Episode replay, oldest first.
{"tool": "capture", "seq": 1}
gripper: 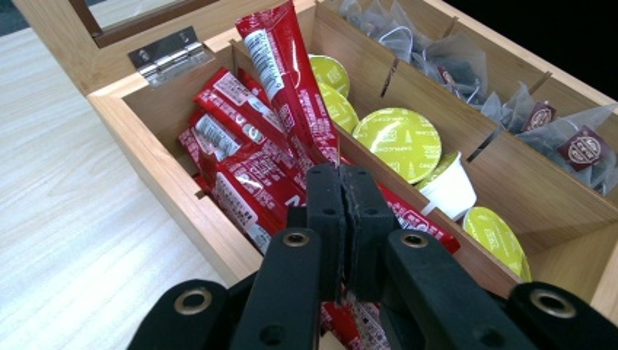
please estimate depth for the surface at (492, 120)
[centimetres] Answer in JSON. {"value_cm": 17.1}
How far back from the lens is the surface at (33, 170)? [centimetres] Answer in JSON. {"value_cm": 21.0}
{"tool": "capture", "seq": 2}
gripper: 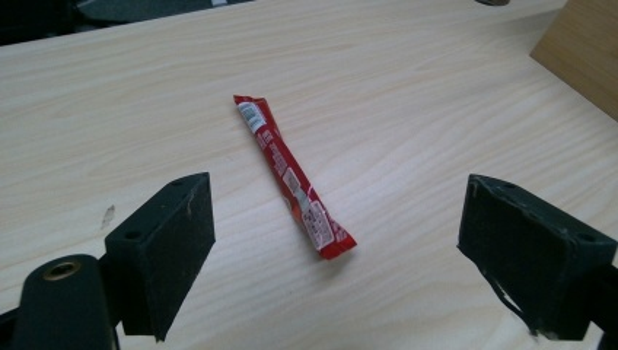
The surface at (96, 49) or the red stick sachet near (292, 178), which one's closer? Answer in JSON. {"value": "red stick sachet near (292, 178)"}
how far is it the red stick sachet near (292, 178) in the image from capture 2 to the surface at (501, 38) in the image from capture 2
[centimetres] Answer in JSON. {"value_cm": 29.6}
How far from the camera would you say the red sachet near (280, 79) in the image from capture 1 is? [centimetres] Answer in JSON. {"value_cm": 11.9}
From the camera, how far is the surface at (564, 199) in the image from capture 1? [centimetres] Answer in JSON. {"value_cm": 16.5}
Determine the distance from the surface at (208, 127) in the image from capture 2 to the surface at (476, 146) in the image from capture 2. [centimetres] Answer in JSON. {"value_cm": 20.6}
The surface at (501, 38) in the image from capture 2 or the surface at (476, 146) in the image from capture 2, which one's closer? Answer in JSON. {"value": "surface at (476, 146) in the image from capture 2"}
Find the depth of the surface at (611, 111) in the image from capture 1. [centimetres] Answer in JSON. {"value_cm": 17.4}
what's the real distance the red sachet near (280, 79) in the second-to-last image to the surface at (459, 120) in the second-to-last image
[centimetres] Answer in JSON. {"value_cm": 11.8}
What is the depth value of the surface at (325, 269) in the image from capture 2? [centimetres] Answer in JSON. {"value_cm": 18.2}
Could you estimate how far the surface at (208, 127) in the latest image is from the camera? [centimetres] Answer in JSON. {"value_cm": 24.2}
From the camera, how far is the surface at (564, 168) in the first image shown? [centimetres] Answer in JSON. {"value_cm": 17.7}
